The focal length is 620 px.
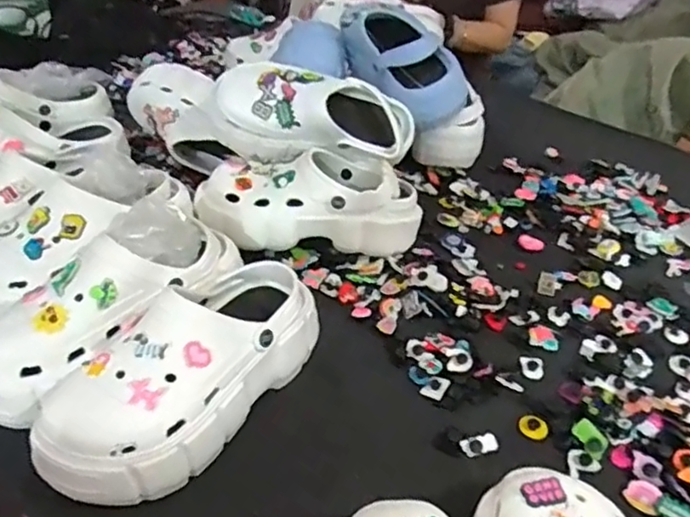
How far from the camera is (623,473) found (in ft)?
1.699

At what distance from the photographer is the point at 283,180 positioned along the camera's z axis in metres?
0.719

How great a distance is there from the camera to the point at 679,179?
1.431 meters

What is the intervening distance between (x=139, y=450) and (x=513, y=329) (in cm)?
38.7

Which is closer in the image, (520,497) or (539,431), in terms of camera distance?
(520,497)

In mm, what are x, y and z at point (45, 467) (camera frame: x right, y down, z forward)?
(-235, 164, 480)

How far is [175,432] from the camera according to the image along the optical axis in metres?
0.471

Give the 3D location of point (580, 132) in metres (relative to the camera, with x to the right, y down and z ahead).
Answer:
(0.551, -0.296, 1.463)

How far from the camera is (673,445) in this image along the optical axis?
0.527 meters

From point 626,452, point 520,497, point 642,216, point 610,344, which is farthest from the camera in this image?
point 642,216

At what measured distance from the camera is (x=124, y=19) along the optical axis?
129.5 cm

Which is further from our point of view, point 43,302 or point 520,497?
point 43,302

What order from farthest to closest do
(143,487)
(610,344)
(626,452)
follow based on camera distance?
(610,344) → (626,452) → (143,487)

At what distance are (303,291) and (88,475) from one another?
0.233 meters

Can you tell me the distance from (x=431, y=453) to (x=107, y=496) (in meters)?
0.269

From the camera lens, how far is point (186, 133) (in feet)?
2.654

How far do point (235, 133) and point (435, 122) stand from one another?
10.15 inches

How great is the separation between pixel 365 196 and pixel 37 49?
2.649 ft

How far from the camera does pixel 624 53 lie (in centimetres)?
153.9

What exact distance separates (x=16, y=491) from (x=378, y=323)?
103.6 cm

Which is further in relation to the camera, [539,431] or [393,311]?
[393,311]

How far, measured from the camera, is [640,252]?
763mm

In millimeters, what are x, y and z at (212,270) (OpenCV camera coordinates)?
(-130, 12, 604)
